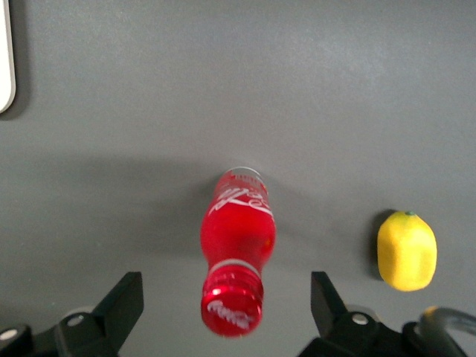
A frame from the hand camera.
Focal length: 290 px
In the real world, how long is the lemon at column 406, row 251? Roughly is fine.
~78 mm

